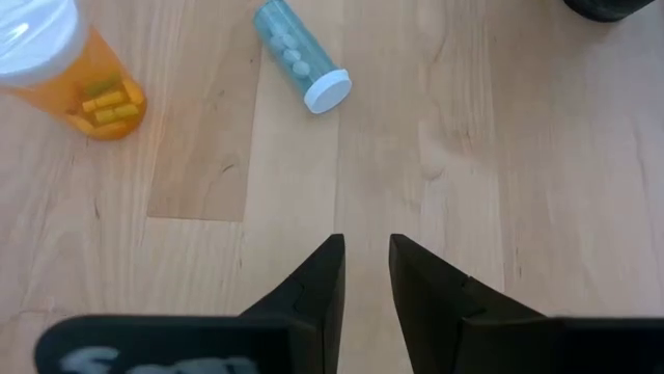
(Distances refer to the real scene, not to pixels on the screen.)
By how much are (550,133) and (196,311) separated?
22.3cm

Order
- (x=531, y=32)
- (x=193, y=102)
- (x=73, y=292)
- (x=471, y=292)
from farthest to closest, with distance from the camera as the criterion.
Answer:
1. (x=531, y=32)
2. (x=193, y=102)
3. (x=73, y=292)
4. (x=471, y=292)

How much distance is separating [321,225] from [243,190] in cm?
4.4

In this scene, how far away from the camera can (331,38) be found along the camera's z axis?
20.1 cm

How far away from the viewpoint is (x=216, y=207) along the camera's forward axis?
6.71 inches

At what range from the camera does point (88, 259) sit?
158 mm

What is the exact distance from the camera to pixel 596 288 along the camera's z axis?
18.4 cm

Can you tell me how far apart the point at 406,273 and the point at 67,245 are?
6.39 inches

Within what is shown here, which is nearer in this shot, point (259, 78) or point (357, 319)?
point (357, 319)

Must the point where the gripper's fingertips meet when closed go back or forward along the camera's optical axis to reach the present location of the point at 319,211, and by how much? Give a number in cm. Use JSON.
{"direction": "forward", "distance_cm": 6.7}

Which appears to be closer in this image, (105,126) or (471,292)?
(471,292)

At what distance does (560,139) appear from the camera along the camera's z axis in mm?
203

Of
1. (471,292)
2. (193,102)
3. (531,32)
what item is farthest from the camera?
(531,32)

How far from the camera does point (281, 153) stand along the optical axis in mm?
181

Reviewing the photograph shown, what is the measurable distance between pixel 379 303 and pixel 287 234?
5.8cm

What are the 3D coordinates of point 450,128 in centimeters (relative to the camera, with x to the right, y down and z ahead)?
(6.9, -3.6, 19.7)

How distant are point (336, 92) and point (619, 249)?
18.4 centimetres

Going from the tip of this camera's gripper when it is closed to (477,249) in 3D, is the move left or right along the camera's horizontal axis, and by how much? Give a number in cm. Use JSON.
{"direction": "right", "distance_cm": 6.8}

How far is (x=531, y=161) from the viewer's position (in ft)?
0.65

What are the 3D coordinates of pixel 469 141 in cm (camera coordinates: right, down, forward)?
(8.0, -2.8, 19.6)

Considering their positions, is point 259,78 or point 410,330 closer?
point 410,330

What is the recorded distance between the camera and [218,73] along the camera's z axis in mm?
187

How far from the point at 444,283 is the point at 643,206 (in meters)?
0.21

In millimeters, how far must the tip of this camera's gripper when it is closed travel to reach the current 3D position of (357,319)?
73

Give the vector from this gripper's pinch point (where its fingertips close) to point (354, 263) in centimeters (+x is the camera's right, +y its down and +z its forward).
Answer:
(0.0, 1.9, 6.3)

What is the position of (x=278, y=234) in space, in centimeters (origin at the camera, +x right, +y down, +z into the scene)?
(-2.8, 2.3, 17.1)

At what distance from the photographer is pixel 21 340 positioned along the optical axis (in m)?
0.15
